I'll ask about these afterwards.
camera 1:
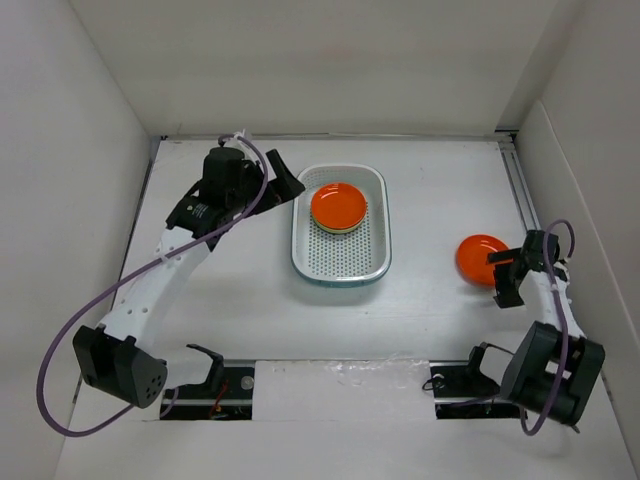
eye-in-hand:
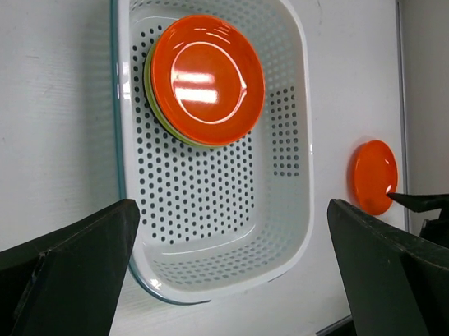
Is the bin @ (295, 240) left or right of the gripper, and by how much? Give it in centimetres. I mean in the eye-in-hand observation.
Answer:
Right: 7.3 cm.
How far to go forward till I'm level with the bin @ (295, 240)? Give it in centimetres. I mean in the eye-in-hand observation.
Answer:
Around 11.2 cm.
